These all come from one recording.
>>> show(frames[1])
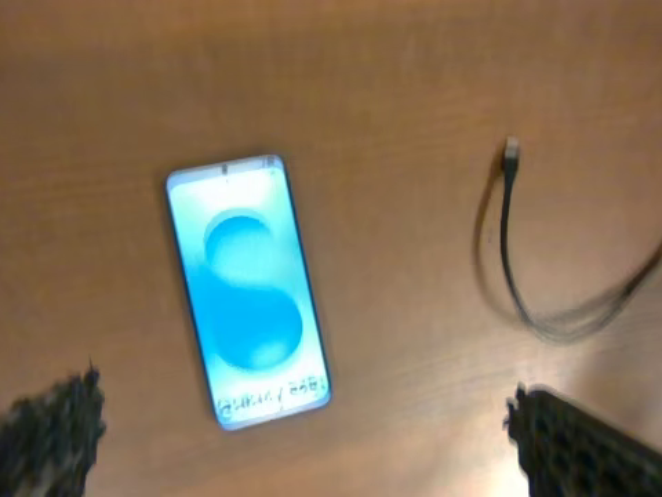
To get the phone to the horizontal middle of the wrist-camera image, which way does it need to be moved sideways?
right
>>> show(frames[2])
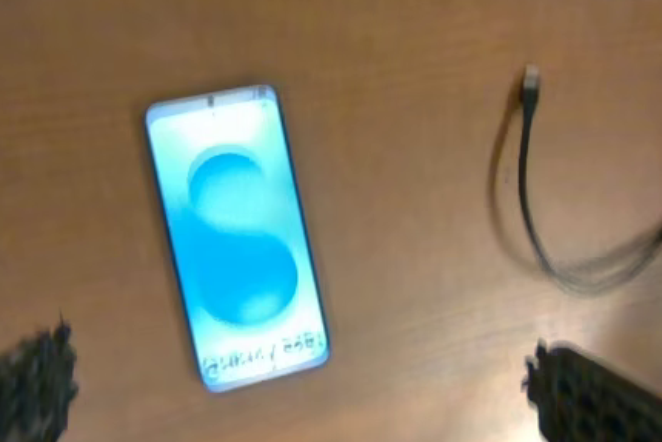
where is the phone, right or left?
left
